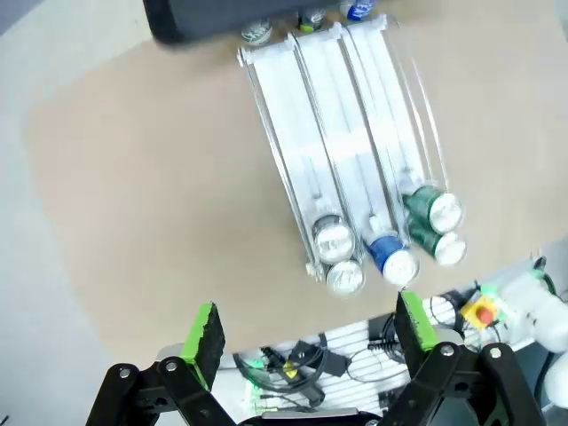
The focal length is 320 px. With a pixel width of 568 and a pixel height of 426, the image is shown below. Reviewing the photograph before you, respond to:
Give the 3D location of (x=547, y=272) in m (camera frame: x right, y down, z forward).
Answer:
(0.818, 0.174, 0.743)

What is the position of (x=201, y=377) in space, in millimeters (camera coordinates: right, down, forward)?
(-29, 58, 103)

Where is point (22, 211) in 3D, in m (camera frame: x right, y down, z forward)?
(-0.610, -0.011, 0.581)

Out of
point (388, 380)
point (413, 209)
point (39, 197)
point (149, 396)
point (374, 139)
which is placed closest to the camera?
point (149, 396)

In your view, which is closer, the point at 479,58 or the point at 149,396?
the point at 149,396

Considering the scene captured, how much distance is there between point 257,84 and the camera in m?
0.469

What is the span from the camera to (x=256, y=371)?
0.744 metres

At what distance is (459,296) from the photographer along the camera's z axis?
71.1 cm

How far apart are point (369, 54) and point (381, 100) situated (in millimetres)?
77

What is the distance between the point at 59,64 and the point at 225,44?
334 mm

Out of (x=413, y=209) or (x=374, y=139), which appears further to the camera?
(x=374, y=139)

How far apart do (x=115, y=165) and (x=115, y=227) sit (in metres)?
0.112

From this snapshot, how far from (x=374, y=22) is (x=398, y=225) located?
335 millimetres

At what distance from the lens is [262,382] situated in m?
0.743

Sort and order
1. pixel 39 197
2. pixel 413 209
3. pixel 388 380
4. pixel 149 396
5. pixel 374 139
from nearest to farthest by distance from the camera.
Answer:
pixel 149 396 → pixel 413 209 → pixel 374 139 → pixel 39 197 → pixel 388 380

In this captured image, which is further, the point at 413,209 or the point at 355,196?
the point at 355,196

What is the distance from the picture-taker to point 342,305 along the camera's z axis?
0.556 metres

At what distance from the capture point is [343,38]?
1.464 feet

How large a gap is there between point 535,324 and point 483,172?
0.392 meters

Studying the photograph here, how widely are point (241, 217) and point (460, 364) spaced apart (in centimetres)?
45.3

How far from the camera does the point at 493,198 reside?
50.7 cm

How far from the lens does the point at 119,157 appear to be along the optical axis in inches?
19.65

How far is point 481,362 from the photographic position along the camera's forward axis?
0.278ft
